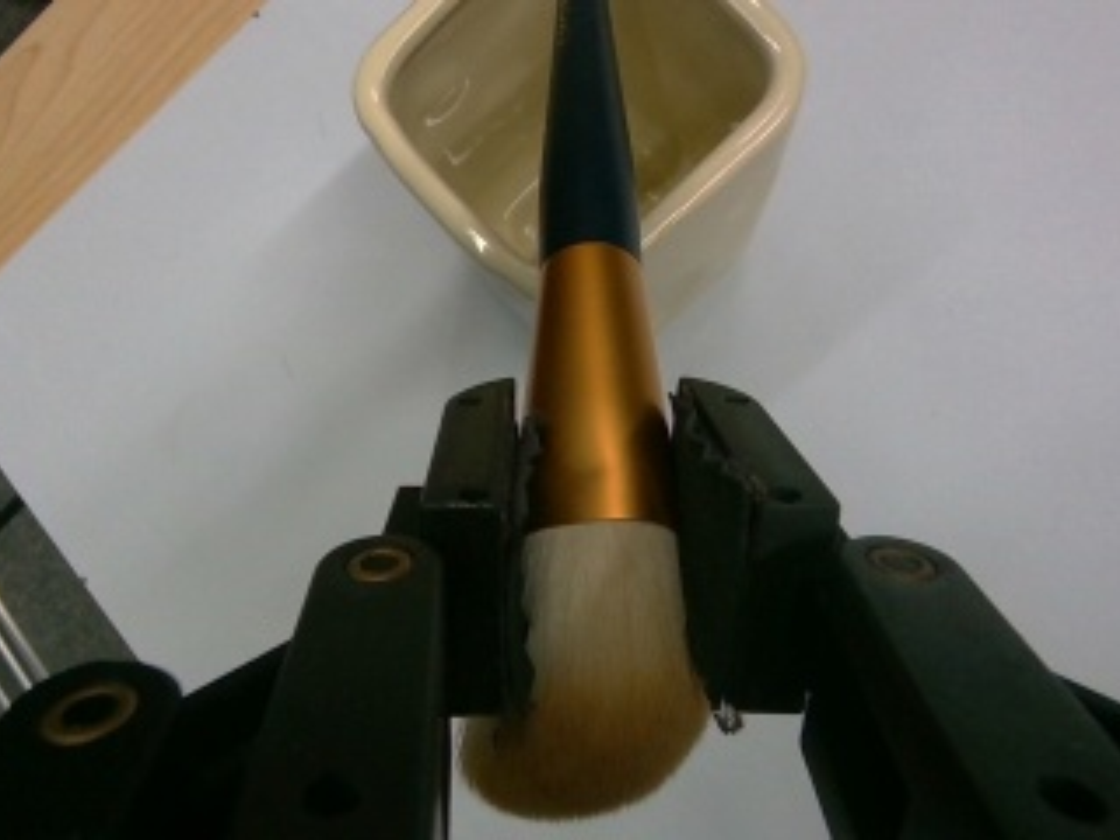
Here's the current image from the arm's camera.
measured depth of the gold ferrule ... 9.8 centimetres
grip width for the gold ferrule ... 1.8 centimetres
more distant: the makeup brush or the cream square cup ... the cream square cup
